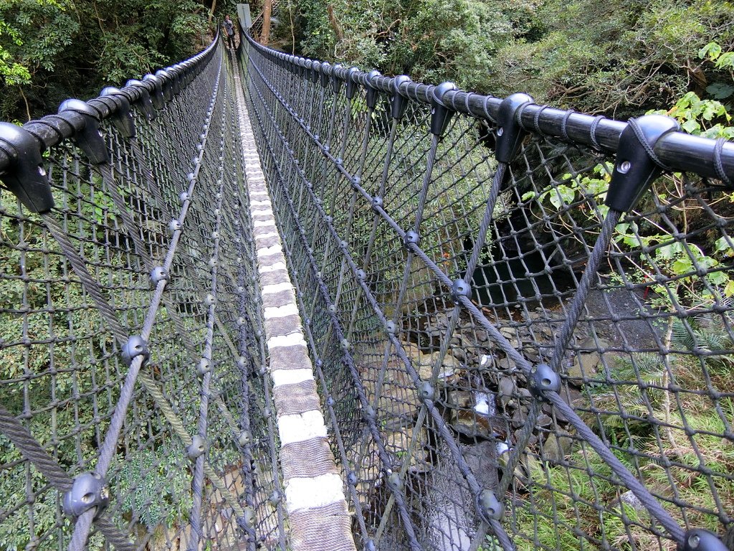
the white painted stripe on deck located at (x=313, y=491) z distance from camera: 1590 millimetres
front-most of the point at (x=641, y=155), the metal clamp located at (x=88, y=131): The point at (x=641, y=155)
depth order the point at (x=20, y=146) vs the cable clamp fitting located at (x=637, y=160) - farther: The point at (x=20, y=146)
depth of the metal fitting on cable located at (x=87, y=495): 716 millimetres
